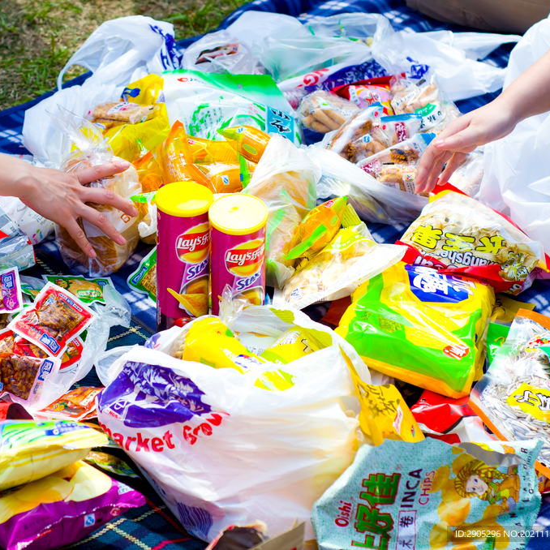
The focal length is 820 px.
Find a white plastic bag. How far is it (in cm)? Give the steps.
Pixel: (234, 428)
Opposite edges: (103, 426), (354, 431)
Apparent size = √((354 - 103)² + (431 - 426)²) = 251 px
Physical size ≈ 28.6 cm
Depth = focal length × physical size / apparent size = 820 × 28.6 / 251 = 93.4 cm
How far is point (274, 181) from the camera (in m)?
1.296
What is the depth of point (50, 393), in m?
1.116
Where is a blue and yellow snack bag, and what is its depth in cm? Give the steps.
Pixel: (422, 328)
Opposite edges: (350, 306), (485, 347)
Apparent size = √((485 - 350)² + (347 - 306)²) = 141 px
Physical size ≈ 19.1 cm
Depth = focal length × physical size / apparent size = 820 × 19.1 / 141 = 111.1 cm
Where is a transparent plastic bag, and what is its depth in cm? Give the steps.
Pixel: (122, 184)
Opposite edges: (83, 118), (108, 274)
Apparent size = √((108 - 83)² + (274 - 118)²) = 158 px
Physical size ≈ 25.6 cm
Depth = focal length × physical size / apparent size = 820 × 25.6 / 158 = 132.9 cm
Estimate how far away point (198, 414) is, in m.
0.934
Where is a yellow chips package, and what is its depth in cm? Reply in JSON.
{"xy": [9, 453], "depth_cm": 89.0}
